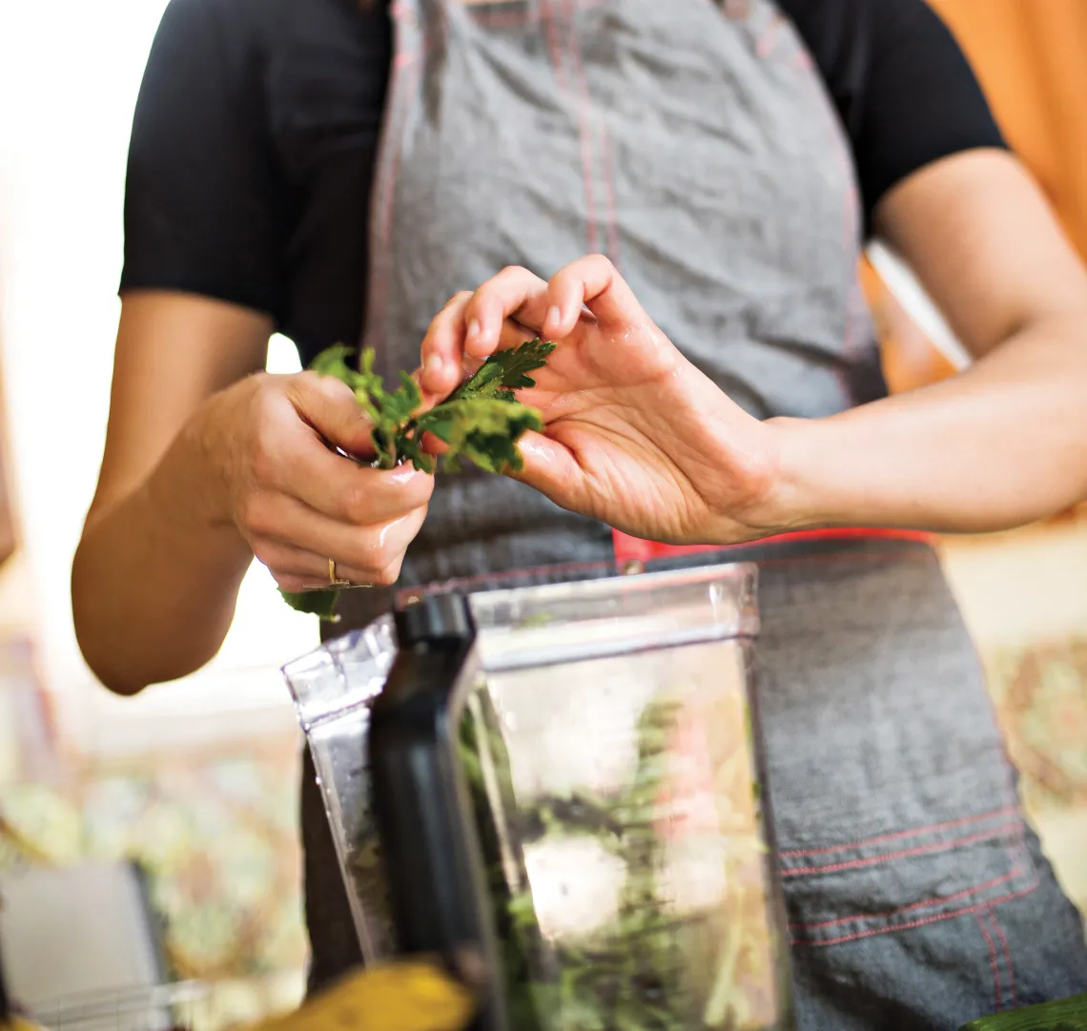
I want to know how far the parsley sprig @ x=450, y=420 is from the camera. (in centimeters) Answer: 59.0
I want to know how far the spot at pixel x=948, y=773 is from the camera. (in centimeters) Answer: 85.4
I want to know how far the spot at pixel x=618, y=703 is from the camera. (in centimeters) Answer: 63.7
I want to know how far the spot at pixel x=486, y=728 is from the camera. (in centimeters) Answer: 62.2
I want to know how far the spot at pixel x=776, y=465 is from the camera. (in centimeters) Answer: 72.4
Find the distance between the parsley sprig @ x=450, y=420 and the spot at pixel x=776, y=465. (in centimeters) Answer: 19.2
